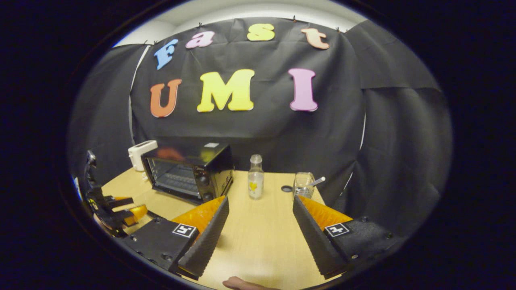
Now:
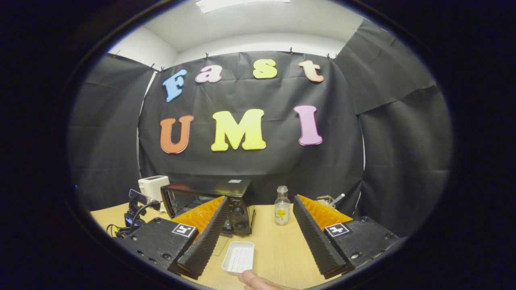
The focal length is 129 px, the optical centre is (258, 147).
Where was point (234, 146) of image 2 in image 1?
[220, 107]
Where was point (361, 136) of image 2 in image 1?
[364, 112]
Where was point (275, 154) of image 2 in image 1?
[263, 117]
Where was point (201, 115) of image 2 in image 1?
[189, 78]
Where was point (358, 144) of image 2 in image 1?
[358, 120]
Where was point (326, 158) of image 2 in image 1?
[320, 127]
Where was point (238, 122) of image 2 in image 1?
[225, 82]
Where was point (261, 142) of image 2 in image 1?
[248, 103]
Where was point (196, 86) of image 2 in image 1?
[186, 52]
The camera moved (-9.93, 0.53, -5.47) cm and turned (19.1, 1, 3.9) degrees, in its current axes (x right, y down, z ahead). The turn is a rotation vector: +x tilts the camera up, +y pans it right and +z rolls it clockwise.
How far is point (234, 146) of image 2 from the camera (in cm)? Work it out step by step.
In image 1: (220, 107)
Lens distortion: too large to triangulate
Depth ≈ 82.6 cm
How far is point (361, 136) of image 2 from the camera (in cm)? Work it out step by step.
In image 1: (364, 112)
Lens distortion: too large to triangulate
Depth ≈ 73.3 cm
